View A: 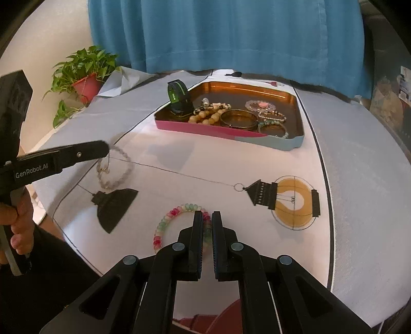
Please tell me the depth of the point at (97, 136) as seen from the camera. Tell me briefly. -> About 11 inches from the camera.
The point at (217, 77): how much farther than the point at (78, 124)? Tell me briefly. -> By about 5 inches.
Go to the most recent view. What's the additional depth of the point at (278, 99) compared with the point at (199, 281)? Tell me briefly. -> by 10 inches
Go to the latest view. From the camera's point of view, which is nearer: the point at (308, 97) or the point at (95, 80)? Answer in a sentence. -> That's the point at (308, 97).
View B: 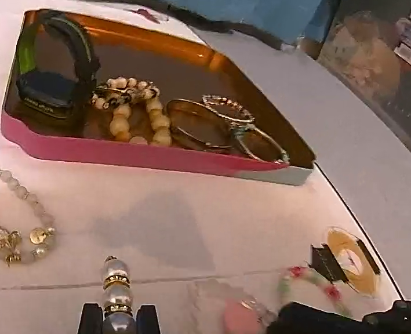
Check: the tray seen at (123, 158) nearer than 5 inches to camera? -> No.
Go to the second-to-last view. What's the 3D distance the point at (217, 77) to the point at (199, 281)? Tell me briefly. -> About 24 inches.
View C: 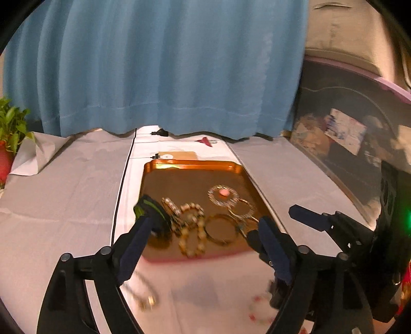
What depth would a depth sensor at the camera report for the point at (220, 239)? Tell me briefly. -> Roughly 10 inches from the viewpoint.
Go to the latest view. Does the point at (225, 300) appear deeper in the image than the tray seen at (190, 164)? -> No.
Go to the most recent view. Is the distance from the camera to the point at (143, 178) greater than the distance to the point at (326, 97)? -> No.
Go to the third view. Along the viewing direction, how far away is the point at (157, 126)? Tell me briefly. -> Roughly 22 inches.
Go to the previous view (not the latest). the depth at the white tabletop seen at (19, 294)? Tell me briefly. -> 5 inches from the camera.
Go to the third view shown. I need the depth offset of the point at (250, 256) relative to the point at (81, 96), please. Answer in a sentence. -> I'd say -6 inches.
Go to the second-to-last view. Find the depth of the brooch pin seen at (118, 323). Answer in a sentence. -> The brooch pin seen at (118, 323) sits about 4 inches away.
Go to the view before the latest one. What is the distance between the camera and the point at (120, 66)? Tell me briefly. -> Close to 13 inches.
